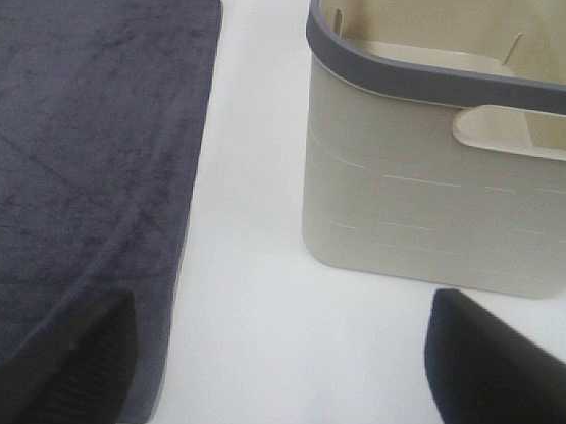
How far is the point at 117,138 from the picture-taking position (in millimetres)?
473

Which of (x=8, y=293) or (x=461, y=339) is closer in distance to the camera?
(x=461, y=339)

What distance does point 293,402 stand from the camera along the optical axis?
1.141ft

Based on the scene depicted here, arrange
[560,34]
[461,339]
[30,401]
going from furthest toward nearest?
[560,34] → [461,339] → [30,401]

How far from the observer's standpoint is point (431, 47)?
0.599 meters

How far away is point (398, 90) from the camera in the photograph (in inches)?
9.42

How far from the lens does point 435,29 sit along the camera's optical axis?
582 millimetres

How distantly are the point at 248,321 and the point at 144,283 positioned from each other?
8.4 centimetres

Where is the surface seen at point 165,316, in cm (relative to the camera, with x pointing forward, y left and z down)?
(37.5, 8.5, 7.6)

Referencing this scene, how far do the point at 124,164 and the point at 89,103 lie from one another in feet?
0.293

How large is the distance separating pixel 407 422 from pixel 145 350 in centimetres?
18.3

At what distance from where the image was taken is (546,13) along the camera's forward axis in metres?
0.530

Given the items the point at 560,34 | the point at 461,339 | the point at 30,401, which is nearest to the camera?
the point at 30,401

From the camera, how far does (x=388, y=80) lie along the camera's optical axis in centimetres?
23.6

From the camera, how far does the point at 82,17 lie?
577 millimetres

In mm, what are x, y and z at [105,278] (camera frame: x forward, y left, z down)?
(388, 134, 50)

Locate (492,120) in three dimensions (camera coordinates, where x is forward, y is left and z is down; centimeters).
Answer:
(52.8, -21.6, -9.4)

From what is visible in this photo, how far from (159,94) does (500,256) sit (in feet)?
1.151

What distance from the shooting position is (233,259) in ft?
1.336

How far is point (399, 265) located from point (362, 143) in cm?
14.0

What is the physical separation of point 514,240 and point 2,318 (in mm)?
353

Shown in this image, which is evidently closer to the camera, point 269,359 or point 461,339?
point 461,339

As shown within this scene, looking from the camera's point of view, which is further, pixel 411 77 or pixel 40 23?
pixel 40 23
